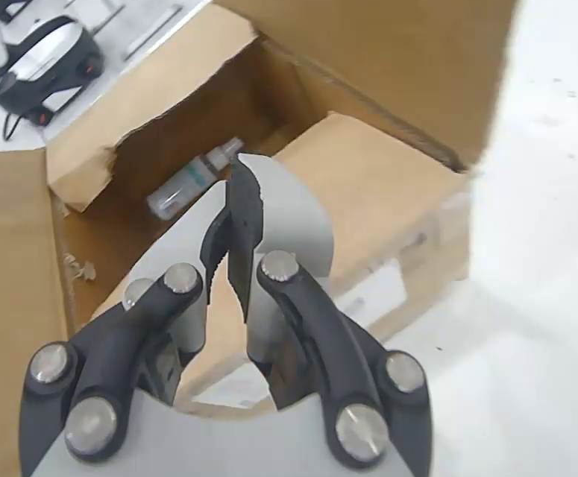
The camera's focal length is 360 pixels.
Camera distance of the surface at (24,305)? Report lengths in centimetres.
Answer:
22.2 centimetres
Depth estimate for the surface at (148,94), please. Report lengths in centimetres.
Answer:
28.6 centimetres
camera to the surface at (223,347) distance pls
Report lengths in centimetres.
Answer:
17.9 centimetres
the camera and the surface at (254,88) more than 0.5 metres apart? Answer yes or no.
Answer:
No
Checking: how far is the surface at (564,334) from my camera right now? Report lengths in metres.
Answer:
0.267 metres
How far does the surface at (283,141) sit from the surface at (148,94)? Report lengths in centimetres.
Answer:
17.3 centimetres
